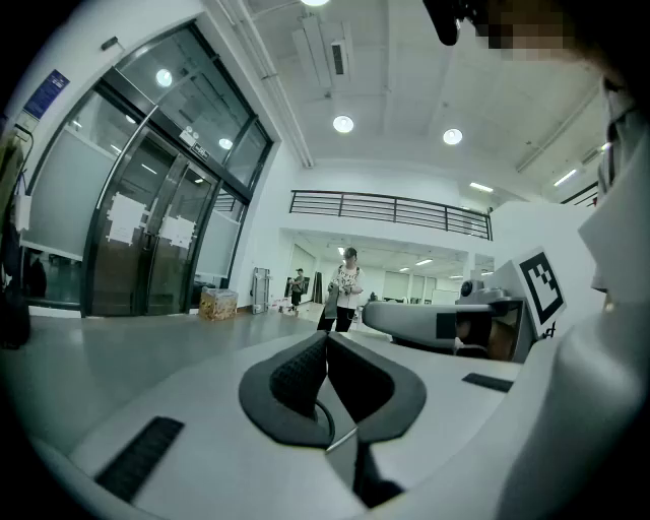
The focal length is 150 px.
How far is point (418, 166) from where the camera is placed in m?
4.159

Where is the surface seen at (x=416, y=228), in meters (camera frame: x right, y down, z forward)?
(2.520, -0.790, 3.811)

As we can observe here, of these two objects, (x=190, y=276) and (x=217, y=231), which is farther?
(x=217, y=231)

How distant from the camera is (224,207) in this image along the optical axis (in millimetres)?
2937

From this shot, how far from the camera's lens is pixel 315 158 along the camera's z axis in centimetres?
506.5

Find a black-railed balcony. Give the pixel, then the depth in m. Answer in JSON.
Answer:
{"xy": [391, 209], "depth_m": 4.110}

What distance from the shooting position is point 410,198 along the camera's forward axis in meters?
4.134

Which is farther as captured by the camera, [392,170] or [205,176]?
[392,170]

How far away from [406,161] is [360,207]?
235.6 centimetres

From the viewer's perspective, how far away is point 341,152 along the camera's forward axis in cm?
482.4

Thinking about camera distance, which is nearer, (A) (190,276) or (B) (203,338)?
(B) (203,338)

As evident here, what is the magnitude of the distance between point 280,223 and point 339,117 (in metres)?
3.381

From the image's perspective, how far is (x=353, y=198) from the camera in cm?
444.2

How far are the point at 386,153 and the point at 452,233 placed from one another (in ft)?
10.849

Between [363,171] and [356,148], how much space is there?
0.875 metres

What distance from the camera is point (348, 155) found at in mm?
4701

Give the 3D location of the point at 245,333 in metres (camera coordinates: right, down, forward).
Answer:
(-1.309, 1.271, 2.226)

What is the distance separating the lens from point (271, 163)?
11.812ft
